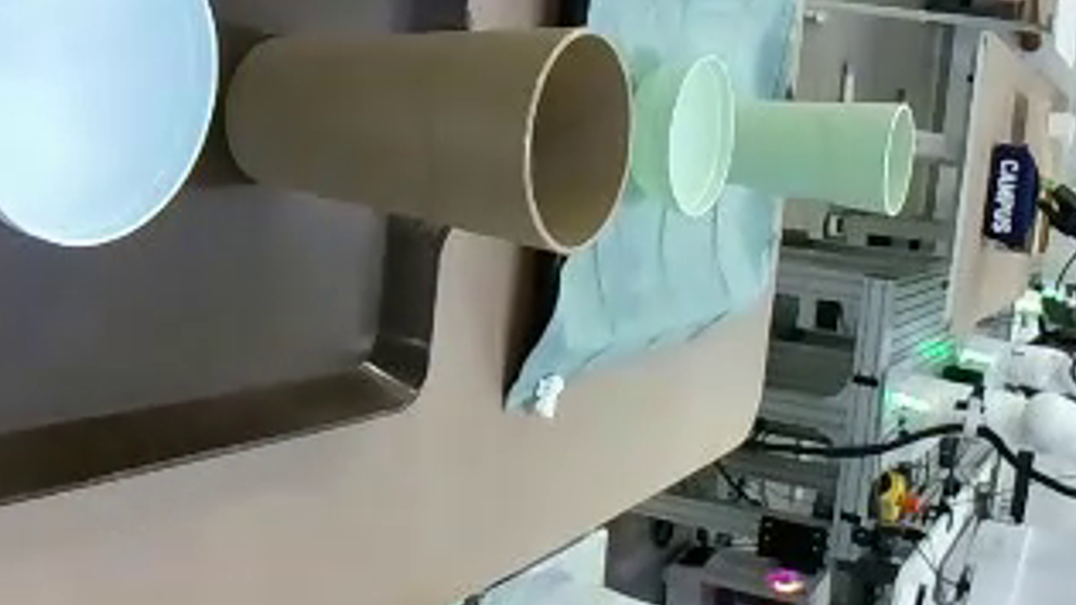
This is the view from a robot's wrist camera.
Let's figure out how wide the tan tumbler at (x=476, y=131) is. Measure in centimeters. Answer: 7.1 centimeters
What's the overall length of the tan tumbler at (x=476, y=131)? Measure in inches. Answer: 6.7 inches
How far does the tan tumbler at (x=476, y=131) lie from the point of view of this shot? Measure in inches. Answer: 17.4 inches
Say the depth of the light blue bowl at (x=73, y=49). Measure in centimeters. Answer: 39.7 centimeters
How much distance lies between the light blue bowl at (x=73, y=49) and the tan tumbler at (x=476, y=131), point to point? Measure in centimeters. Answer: 14.9 centimeters
